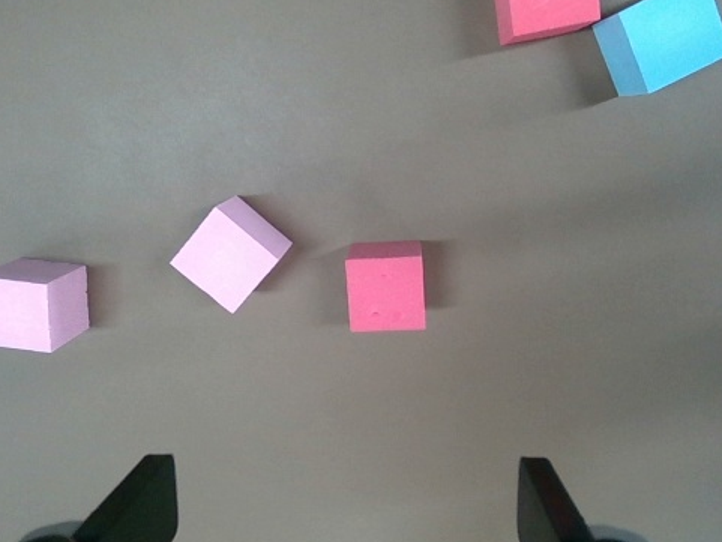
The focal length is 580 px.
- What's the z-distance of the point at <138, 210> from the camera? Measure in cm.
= 51.4
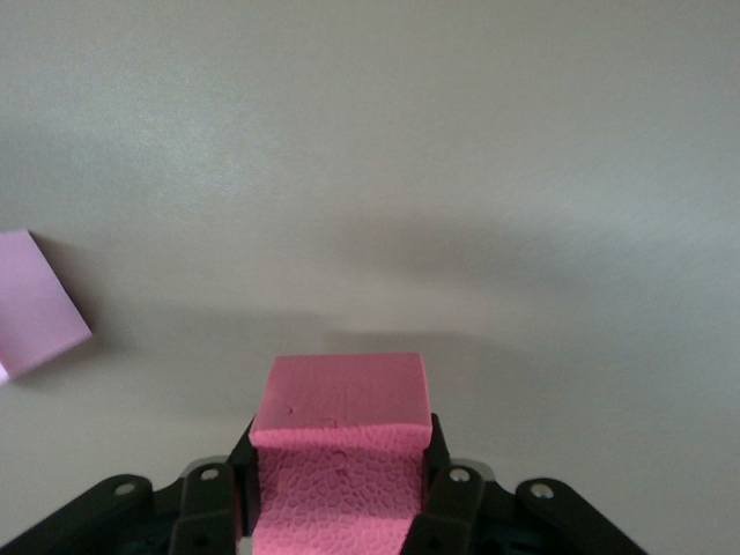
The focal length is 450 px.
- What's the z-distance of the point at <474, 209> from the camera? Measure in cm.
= 23.8
